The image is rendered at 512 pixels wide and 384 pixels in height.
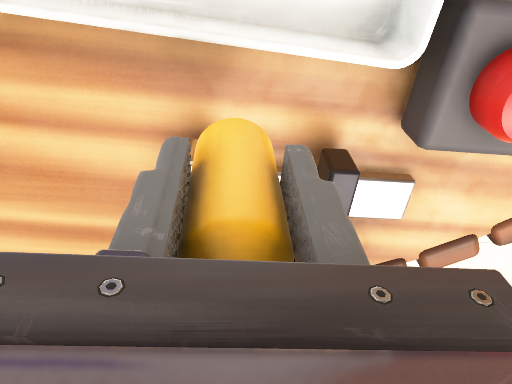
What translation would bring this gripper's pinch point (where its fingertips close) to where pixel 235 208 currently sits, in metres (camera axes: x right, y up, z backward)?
(0.002, -0.018, 0.041)

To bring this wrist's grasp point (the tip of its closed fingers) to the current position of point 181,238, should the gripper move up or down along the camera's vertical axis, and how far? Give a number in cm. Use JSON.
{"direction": "down", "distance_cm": 2.8}

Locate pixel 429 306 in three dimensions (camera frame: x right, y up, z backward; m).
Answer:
(0.033, -0.022, -0.073)

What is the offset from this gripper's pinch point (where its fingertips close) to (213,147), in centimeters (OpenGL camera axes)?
(-1.0, 0.6, 0.0)

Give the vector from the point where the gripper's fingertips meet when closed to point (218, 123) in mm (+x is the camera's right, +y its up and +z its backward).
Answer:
(-10, 20, -20)

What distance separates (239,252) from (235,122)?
8.5 cm

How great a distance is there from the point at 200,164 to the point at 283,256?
0.190ft

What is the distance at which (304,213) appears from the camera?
11.8cm

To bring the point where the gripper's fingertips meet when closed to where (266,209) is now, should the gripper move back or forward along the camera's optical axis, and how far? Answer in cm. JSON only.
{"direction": "back", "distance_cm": 3.6}

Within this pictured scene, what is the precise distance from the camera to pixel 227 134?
170mm

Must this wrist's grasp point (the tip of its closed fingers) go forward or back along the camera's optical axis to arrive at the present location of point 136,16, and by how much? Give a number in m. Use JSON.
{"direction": "forward", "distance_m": 0.033}

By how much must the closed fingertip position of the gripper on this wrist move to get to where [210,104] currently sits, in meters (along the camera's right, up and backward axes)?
(-0.023, 0.047, -0.098)

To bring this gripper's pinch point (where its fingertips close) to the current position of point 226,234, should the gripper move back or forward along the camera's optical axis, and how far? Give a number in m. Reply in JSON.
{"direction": "back", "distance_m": 0.048}

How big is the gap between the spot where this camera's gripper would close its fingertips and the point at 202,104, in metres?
0.112

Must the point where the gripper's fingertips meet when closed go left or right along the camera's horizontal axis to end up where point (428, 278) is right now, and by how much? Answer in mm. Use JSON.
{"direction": "right", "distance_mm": 44}

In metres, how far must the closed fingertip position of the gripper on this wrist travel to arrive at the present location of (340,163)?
0.106

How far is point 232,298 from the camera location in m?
0.069

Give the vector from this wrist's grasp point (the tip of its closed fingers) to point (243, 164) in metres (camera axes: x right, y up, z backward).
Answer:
(0.003, -0.002, 0.016)

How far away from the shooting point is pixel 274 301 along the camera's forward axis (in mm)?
70

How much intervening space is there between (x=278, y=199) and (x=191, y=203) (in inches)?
1.25
